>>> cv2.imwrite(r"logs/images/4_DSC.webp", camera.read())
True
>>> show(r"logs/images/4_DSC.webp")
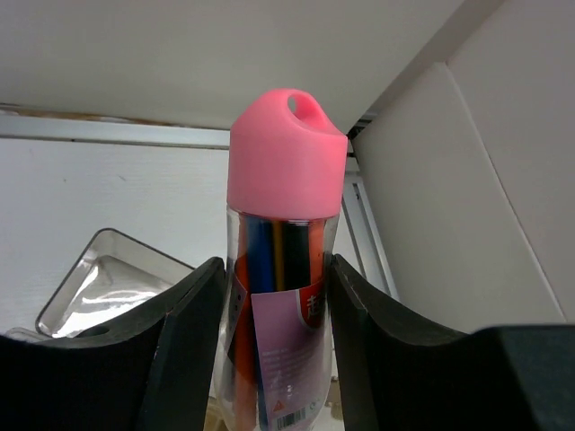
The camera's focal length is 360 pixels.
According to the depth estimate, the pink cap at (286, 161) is 4 inches from the camera.
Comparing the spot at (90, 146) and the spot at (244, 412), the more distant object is the spot at (90, 146).
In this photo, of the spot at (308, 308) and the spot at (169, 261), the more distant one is the spot at (169, 261).
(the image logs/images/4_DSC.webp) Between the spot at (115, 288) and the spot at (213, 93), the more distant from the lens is the spot at (213, 93).
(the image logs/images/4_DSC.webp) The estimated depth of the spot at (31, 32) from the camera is 11 inches.
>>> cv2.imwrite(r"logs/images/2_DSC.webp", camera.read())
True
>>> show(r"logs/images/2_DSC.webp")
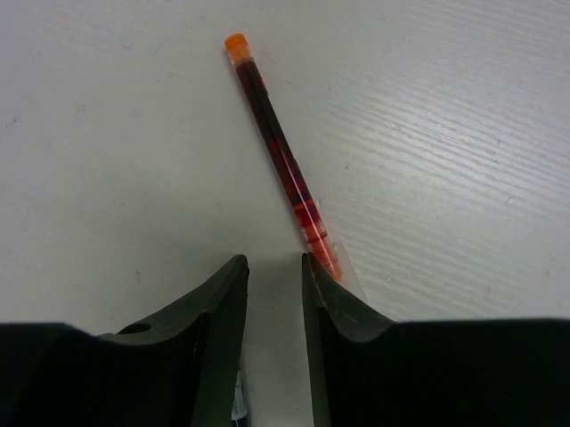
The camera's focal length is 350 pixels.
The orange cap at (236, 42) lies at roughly 6 inches from the camera.
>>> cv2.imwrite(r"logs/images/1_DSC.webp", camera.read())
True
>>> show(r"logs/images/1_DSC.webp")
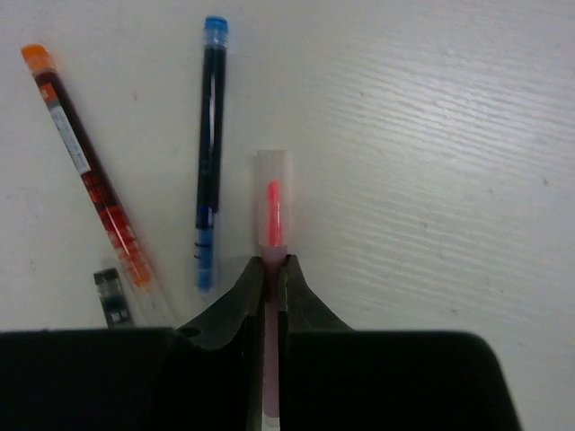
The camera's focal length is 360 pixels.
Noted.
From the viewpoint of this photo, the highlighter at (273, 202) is 6 inches away.
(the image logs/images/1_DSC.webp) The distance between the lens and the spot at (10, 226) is 6 inches.
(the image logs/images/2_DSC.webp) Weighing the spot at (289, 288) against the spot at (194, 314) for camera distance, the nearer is the spot at (194, 314).
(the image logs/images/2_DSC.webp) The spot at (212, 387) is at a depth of 3 inches.
